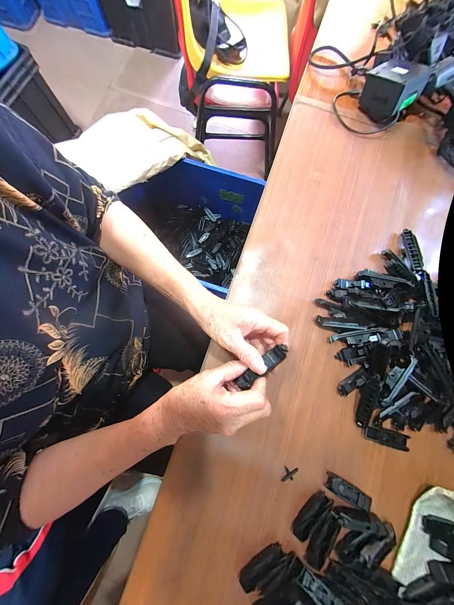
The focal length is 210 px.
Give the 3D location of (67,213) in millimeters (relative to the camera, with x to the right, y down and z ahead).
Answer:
(-172, -96, 227)

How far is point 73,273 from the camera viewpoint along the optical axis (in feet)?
0.819

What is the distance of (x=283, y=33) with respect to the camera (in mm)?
673

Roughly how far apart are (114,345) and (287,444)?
30.0 centimetres

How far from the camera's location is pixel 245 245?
14.43 inches

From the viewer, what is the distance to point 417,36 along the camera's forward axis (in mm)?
370

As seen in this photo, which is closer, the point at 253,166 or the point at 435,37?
the point at 435,37

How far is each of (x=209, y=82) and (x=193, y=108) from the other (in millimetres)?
120

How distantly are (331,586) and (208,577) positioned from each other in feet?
0.525

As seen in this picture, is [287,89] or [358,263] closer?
[358,263]

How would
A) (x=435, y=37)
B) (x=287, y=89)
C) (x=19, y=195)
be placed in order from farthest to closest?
(x=287, y=89) > (x=435, y=37) > (x=19, y=195)

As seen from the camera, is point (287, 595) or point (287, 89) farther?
point (287, 89)

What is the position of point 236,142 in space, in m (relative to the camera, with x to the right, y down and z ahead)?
(0.048, -0.809, 1.064)

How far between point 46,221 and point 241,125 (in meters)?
1.227

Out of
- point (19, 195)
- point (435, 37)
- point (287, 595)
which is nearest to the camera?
point (19, 195)

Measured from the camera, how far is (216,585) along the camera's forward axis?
0.281m

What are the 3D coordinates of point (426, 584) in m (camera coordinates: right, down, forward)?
(0.267, 0.377, 0.281)

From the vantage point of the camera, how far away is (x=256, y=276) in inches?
14.07

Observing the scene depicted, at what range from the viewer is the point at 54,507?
232mm

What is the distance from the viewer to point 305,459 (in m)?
0.310

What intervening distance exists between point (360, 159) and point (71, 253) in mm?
510

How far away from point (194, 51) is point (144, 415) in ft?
3.183

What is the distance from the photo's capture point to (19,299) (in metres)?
0.190
